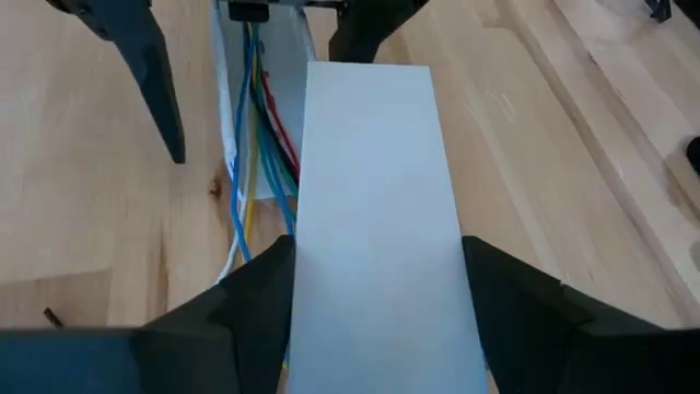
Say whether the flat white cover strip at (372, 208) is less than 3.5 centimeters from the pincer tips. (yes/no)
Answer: Yes
